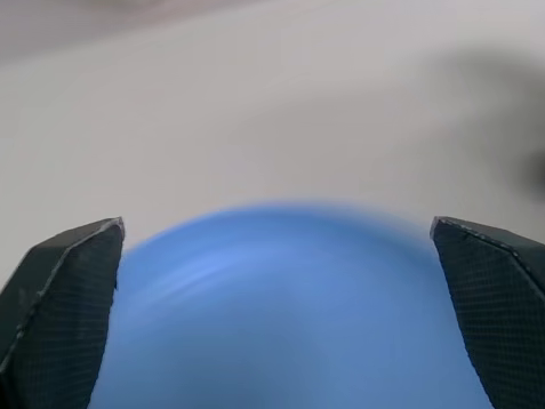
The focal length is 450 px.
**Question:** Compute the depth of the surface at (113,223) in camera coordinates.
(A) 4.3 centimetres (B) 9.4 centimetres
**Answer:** (B)

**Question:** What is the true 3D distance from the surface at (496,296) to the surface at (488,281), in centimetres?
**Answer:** 0.3 centimetres

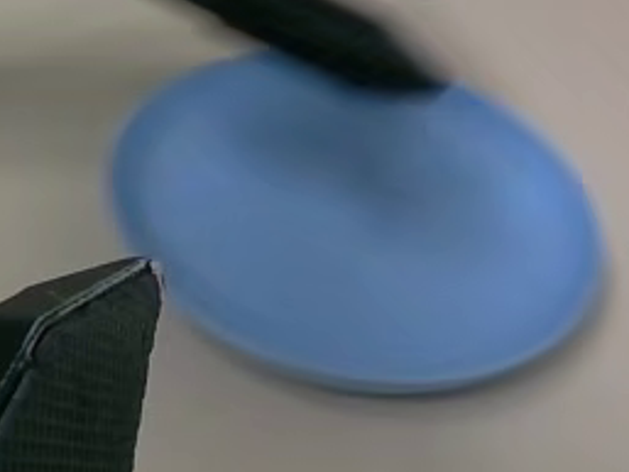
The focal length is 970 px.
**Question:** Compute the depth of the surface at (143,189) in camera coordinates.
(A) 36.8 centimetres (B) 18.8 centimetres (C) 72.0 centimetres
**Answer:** (A)

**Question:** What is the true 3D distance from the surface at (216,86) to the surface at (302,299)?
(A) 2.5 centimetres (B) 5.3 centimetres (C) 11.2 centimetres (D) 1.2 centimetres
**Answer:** (C)

